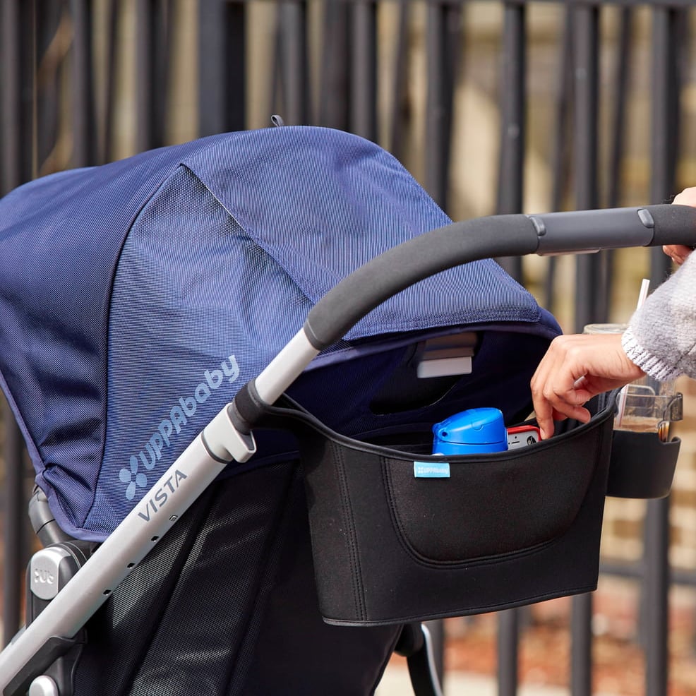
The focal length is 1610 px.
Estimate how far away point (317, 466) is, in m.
1.598
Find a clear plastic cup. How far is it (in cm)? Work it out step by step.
Position in the image: (643, 397)
Endpoints: (599, 324), (667, 438)
Size in pixels = sqrt((667 - 599)**2 + (438 - 324)**2) = 133 px
True size ~ 15.7 cm
Depth = focal length * true size / size in pixels = 1610 * 15.7 / 133 = 190.1 cm
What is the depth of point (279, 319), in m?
1.626
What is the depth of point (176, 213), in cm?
171.2
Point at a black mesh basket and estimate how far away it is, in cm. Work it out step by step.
Position in the image: (451, 521)
Endpoints: (313, 529), (601, 515)
Size in pixels = sqrt((601 - 313)**2 + (529 - 515)**2) = 288 px
True size ~ 28.8 cm
Depth = focal length * true size / size in pixels = 1610 * 28.8 / 288 = 161.0 cm
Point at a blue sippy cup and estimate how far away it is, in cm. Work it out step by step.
Position in the image: (471, 433)
Endpoints: (433, 439), (505, 427)
Size in pixels = sqrt((505 - 433)**2 + (439 - 427)**2) = 73 px
True size ~ 7.4 cm
Depth = focal length * true size / size in pixels = 1610 * 7.4 / 73 = 163.2 cm
